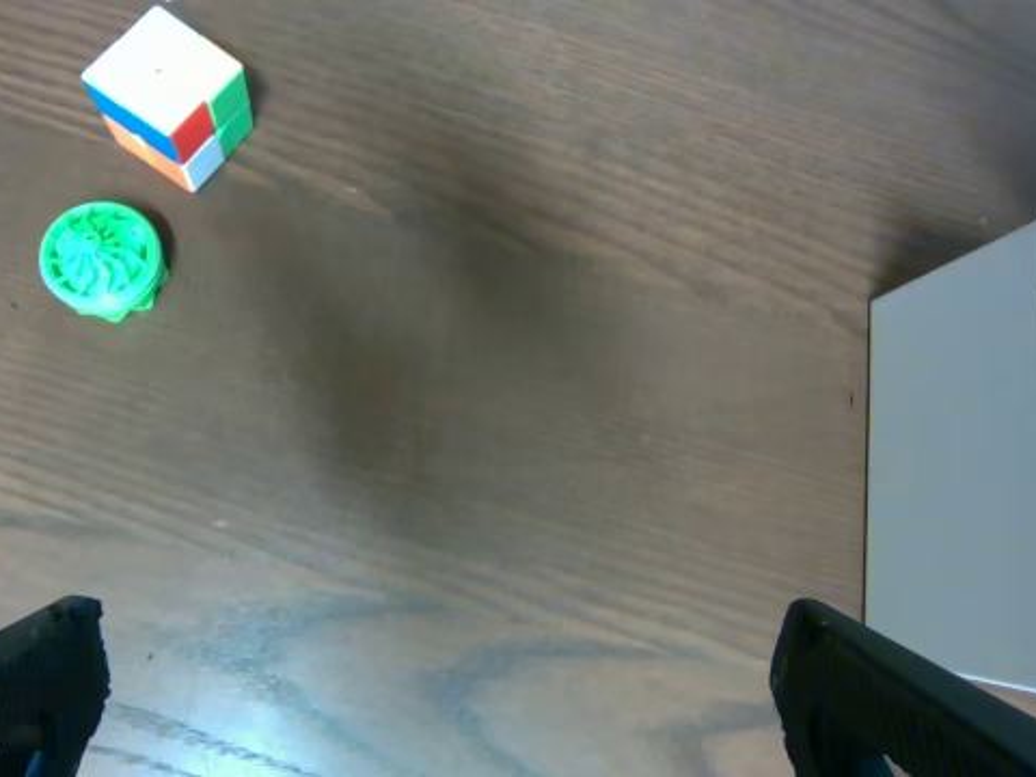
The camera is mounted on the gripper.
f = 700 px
Q1. To grasp the green round toy, what opening width is needed?
[a] 139 mm [b] 87 mm [c] 34 mm [d] 54 mm
A1. d

Q2. I need the actual distance from the green round toy located at <102, 262> to the colourful cube located at <162, 83>, not the on-screen one.
[a] 83 mm [b] 56 mm [c] 38 mm
A2. a

